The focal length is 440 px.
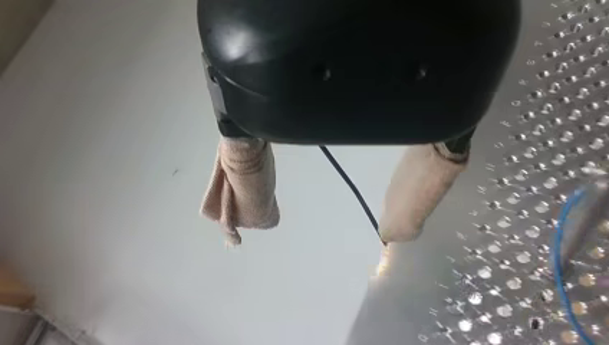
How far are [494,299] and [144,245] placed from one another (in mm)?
1131

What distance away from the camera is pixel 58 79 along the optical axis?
1.710 meters

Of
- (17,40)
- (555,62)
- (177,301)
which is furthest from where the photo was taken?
(17,40)

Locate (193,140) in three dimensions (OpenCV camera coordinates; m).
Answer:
(-0.359, -0.142, 1.348)

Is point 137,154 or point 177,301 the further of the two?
point 137,154

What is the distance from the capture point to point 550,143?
0.334 m

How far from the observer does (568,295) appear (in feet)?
0.949

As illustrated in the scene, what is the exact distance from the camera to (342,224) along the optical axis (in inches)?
43.53

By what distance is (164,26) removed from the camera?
1620 mm

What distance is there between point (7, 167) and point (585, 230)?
5.990ft

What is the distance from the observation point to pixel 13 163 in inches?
62.67

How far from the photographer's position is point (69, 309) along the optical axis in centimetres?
124.5

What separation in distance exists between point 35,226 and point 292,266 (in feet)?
2.975

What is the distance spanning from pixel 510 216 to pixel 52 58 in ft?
6.440

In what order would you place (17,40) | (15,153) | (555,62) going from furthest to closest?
(17,40) > (15,153) > (555,62)

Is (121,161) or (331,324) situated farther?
(121,161)

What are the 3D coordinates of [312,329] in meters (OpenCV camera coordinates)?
(0.007, 0.339, 1.029)

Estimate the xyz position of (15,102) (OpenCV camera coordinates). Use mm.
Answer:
(-1176, -333, 1746)

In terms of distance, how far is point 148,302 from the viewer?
1180 mm

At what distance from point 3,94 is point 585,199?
2.124 metres

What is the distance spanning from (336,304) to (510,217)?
2.501 feet

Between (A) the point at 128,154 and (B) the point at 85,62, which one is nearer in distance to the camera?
(A) the point at 128,154

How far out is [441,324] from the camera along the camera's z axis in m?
0.307
